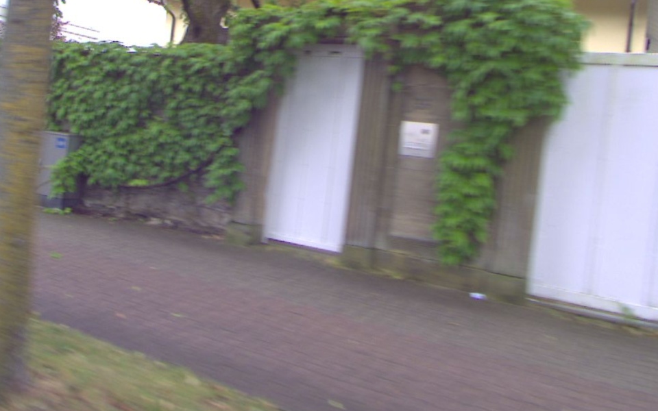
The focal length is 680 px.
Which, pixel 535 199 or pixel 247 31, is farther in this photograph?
pixel 247 31

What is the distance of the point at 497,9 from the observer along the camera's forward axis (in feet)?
20.3

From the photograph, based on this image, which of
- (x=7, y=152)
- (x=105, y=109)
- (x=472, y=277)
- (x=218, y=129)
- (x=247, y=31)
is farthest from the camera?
(x=105, y=109)

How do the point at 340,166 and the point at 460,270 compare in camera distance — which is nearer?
the point at 460,270

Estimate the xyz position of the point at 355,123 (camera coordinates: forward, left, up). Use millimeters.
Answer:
(7243, -272, 846)

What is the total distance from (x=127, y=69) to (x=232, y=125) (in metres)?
1.88

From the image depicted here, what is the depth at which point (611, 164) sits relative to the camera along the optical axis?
20.4 ft

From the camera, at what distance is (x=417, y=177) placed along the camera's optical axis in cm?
674

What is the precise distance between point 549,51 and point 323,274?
277cm

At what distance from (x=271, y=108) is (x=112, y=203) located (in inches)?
107

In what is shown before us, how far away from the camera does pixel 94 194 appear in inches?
347

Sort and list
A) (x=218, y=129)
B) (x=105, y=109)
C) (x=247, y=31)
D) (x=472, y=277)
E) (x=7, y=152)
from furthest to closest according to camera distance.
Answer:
(x=105, y=109), (x=218, y=129), (x=247, y=31), (x=472, y=277), (x=7, y=152)

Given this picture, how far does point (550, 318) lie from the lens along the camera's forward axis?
606 centimetres

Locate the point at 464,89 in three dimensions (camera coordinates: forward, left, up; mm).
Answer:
(6266, -1219, 1020)

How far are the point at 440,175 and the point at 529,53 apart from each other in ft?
4.40

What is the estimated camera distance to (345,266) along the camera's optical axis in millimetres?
6928

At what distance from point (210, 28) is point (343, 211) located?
465 centimetres

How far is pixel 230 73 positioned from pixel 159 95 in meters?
1.07

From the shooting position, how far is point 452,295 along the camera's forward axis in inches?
245

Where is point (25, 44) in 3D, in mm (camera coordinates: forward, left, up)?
(2814, 1331, 680)

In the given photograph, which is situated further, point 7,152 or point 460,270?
point 460,270

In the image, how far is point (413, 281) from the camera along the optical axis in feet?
21.8

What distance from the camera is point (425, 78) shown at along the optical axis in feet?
22.0
